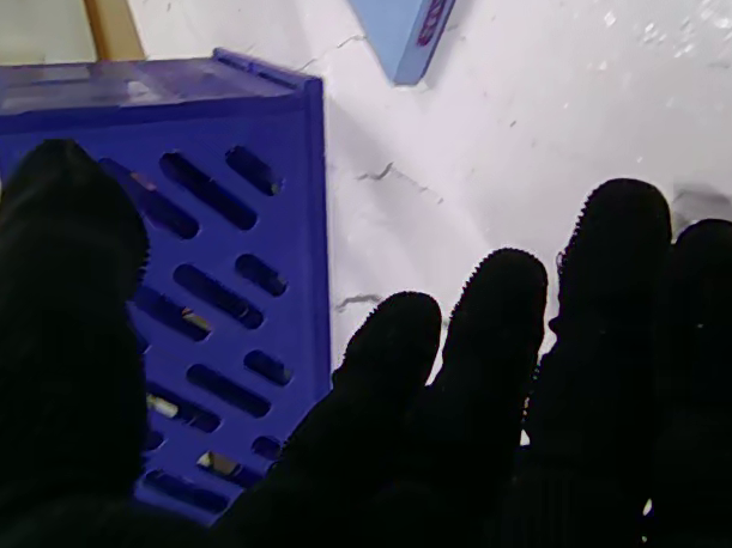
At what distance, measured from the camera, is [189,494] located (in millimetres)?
310

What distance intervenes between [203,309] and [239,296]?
0.62 inches

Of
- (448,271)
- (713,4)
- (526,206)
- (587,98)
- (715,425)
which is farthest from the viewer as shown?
(448,271)

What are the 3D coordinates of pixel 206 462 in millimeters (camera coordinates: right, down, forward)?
(-73, 87, 313)

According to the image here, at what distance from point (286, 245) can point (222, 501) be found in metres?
0.129

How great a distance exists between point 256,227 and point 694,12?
0.199 meters

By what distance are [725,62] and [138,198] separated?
207 millimetres

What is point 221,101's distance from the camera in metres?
0.252

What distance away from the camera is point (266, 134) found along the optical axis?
0.263 meters

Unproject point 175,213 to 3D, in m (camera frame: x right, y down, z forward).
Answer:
(-0.076, -0.024, 0.265)

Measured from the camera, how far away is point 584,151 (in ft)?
0.457

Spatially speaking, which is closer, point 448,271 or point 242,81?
point 448,271

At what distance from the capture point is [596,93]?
0.133 m

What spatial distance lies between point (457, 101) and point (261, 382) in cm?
17.3

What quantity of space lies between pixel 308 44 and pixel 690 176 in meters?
0.191

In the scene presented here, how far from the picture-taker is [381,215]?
238 millimetres

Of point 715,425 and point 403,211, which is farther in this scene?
point 403,211

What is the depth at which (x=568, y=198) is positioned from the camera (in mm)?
147

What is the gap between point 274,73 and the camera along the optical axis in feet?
0.968

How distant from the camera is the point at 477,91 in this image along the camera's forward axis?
170mm

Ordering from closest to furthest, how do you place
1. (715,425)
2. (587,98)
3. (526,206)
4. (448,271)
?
(715,425), (587,98), (526,206), (448,271)

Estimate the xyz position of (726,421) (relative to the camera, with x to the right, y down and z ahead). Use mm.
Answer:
(45, 19, 81)

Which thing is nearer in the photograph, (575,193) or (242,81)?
(575,193)
